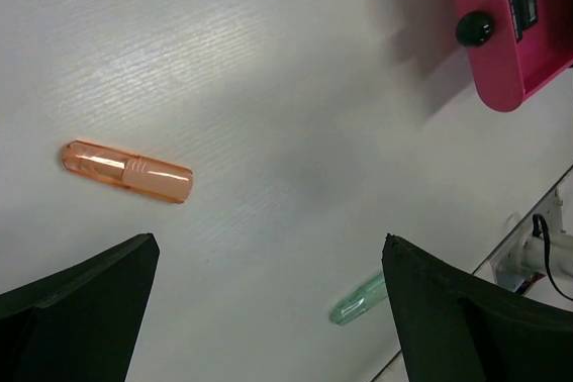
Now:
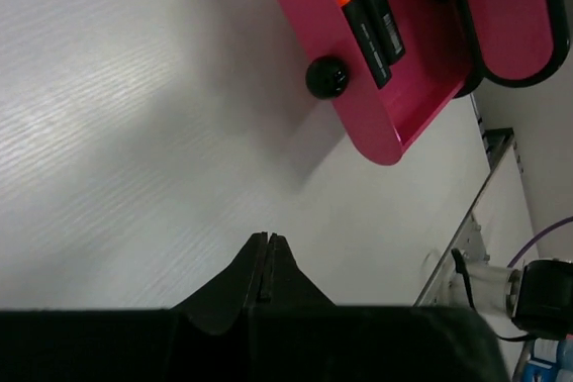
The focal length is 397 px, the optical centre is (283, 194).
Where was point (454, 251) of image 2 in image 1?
[536, 215]
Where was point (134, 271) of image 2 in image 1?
[304, 155]
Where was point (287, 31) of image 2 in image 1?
out of view
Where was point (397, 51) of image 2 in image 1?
[531, 19]
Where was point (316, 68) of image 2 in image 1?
[467, 20]
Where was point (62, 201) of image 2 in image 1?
[272, 91]
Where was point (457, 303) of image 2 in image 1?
[528, 263]
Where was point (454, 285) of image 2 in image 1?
[528, 246]
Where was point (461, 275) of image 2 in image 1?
[538, 238]
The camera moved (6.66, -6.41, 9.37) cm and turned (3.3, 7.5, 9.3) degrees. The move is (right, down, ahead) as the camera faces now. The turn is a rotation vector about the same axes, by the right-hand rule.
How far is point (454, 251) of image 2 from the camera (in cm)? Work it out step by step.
Same point in image 1: (536, 215)
Lens distortion: small
With the camera's turn undone = (536, 215) rotated by (-3.3, -7.5, -9.3) degrees = (471, 201)
Parallax in y = 201 − 251 = -50 px
Pixels from centre = 201 − 194 = 7 px
Depth = (focal length × move down − pixels from centre × move ahead) / parallax = (397 × (-6.41) − 7 × 9.37) / (-50) = (-2544.77 − 65.59) / (-50) = -2610.36 / (-50) = 52.2 cm
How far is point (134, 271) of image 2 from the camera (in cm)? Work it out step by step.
Same point in image 1: (304, 155)
Lens distortion: small
With the camera's turn undone = (304, 155) rotated by (-3.3, -7.5, -9.3) degrees = (247, 179)
Parallax in x = 247 − 134 = 113 px
Pixels from centre = 247 − 283 = -36 px
Depth = (focal length × move right − pixels from centre × move ahead) / parallax = (397 × 6.66 − (-36) × 9.37) / 113 = (2644.02 − (-337.32)) / 113 = 2981.34 / 113 = 26.4 cm
